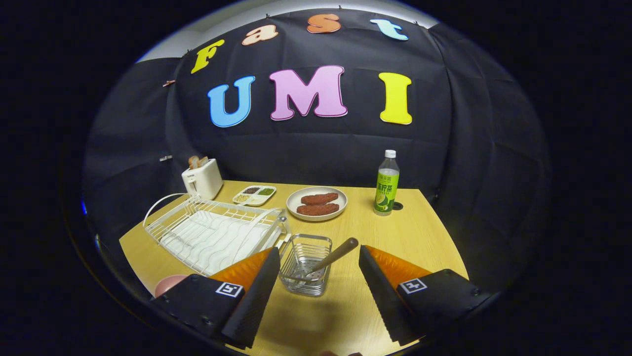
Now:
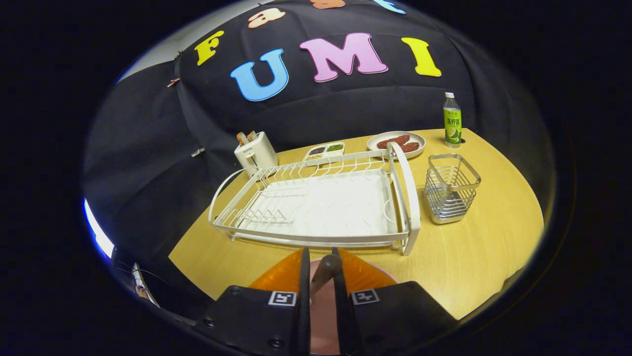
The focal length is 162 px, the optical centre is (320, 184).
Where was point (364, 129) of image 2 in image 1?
[307, 176]
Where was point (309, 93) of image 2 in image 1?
[263, 130]
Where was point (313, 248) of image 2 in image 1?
[193, 272]
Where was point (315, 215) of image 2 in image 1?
[207, 250]
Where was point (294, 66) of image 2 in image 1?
[258, 98]
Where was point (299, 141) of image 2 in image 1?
[247, 174]
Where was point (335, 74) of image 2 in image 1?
[291, 113]
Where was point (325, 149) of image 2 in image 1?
[257, 191]
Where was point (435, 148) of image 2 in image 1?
[357, 213]
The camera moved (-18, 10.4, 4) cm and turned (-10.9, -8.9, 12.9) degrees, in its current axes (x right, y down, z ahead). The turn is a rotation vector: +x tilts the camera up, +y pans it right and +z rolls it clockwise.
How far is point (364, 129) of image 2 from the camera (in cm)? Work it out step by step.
Same point in image 1: (307, 176)
Lens distortion: too large to triangulate
Depth ≈ 67.8 cm
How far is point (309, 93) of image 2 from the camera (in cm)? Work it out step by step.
Same point in image 1: (263, 130)
Lens distortion: too large to triangulate
Depth ≈ 60.5 cm
